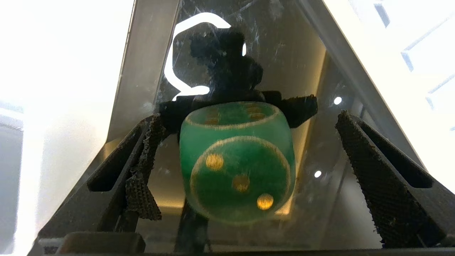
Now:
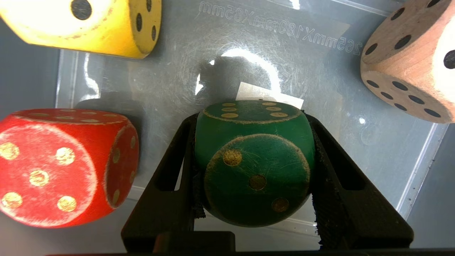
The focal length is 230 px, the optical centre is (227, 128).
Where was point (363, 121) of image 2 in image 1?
out of view
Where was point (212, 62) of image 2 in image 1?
out of view
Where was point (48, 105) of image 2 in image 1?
out of view
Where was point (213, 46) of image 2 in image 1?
out of view
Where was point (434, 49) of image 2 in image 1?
out of view
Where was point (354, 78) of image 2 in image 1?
out of view
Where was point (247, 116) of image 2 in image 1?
on the gripper
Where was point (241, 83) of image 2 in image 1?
out of view
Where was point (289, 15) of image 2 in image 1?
out of view
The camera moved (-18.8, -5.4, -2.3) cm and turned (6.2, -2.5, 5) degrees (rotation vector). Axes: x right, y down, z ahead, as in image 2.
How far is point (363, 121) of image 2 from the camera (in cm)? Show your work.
Match in image 1: out of view, so can't triangulate
Depth ≈ 14.6 cm
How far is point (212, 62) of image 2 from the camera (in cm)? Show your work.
Match in image 1: out of view, so can't triangulate
Depth ≈ 13.6 cm
